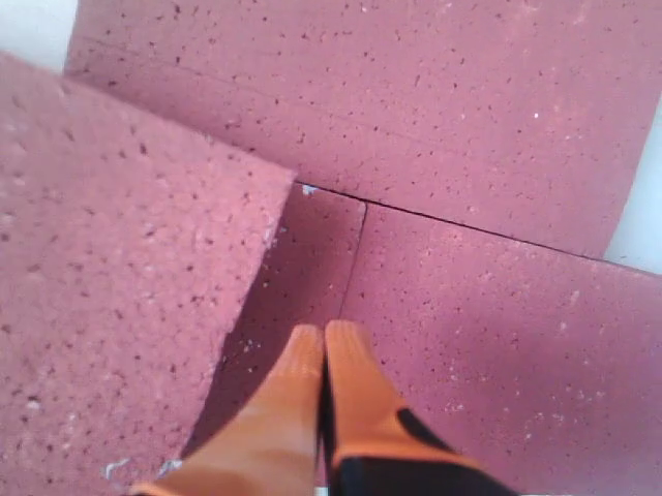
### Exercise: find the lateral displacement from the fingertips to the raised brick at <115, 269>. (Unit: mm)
left by 53

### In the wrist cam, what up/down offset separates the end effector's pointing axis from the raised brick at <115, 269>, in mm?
up by 17

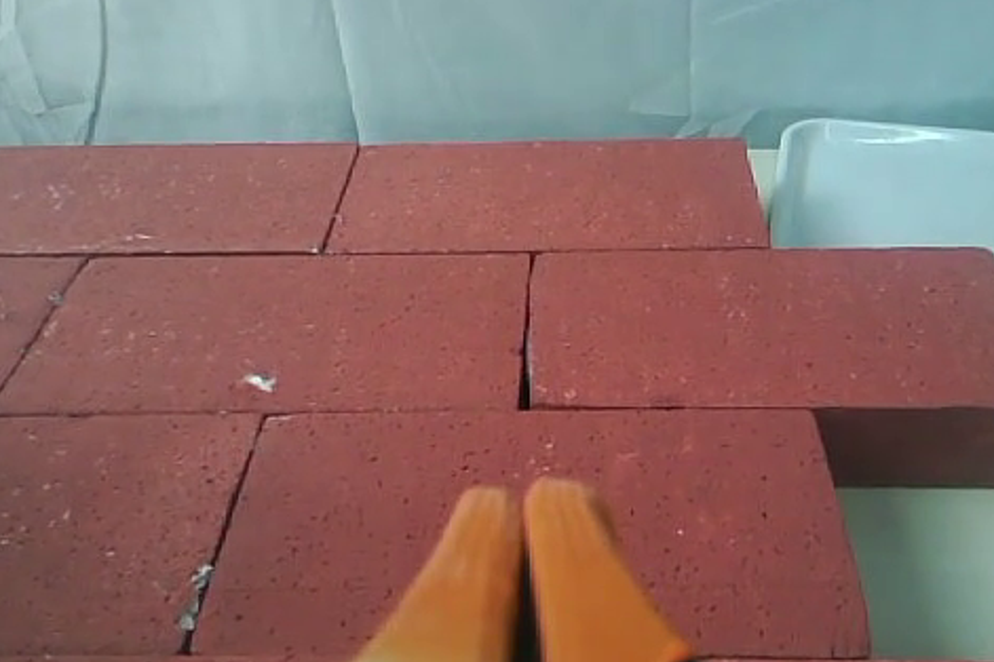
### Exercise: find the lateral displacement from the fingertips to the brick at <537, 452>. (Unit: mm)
right by 5

